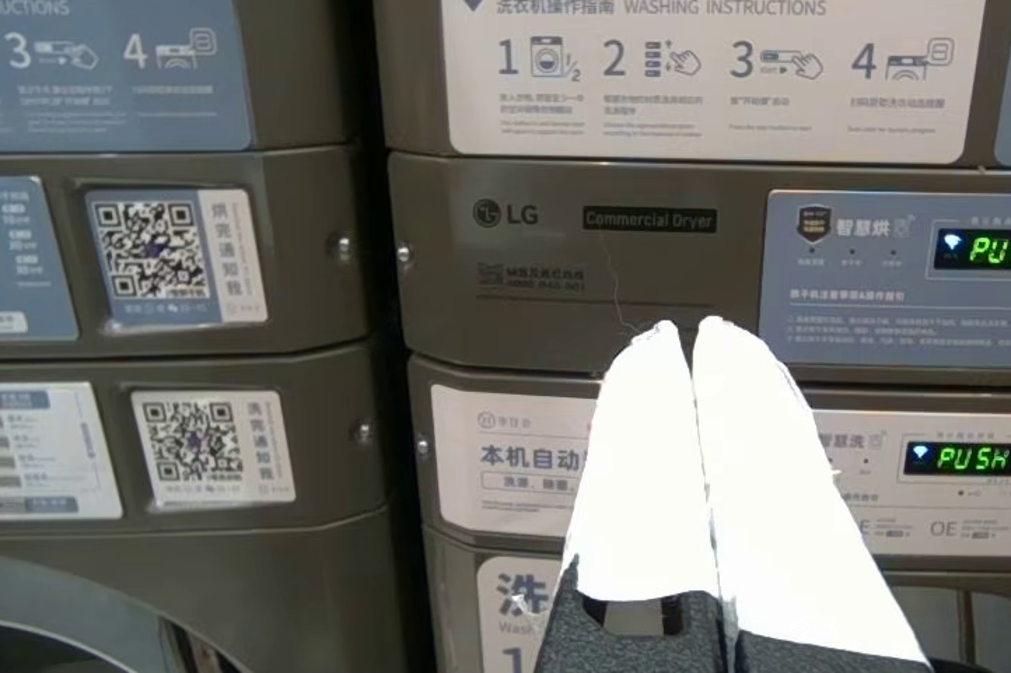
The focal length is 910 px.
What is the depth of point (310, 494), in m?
0.642
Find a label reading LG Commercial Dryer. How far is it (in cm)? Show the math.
Location: (614, 65)
Edges: (445, 65), (973, 69)
Span in the image = √((973 - 445)² + (69 - 65)²) = 528 px
Real span ≈ 28.3 cm
Distance = focal length · real span / span in the image = 910 · 28.3 / 528 = 48.8 cm
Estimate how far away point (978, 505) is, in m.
0.581
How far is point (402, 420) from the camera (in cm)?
66.7
